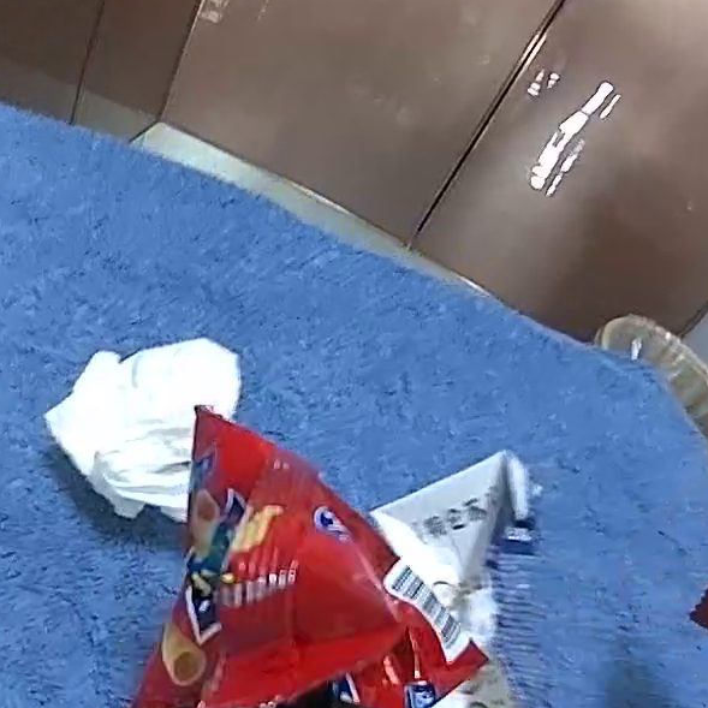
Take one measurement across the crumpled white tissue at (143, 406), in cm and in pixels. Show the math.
Physical span ≈ 5.3 cm
Endpoints: (99, 495), (175, 343)
Span in the image = √((175 − 99)² + (495 − 343)²) = 170 px
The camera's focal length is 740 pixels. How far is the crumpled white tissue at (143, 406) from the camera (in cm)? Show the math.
Distance = focal length × physical span ÷ span in the image = 740 × 5.3 ÷ 170 = 23.1 cm
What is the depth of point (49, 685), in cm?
19.1
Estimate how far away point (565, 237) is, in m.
1.026
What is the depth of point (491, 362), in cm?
35.3
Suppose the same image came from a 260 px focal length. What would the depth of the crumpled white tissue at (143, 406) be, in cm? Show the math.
Distance = focal length × physical span ÷ span in the image = 260 × 5.3 ÷ 170 = 8.1 cm
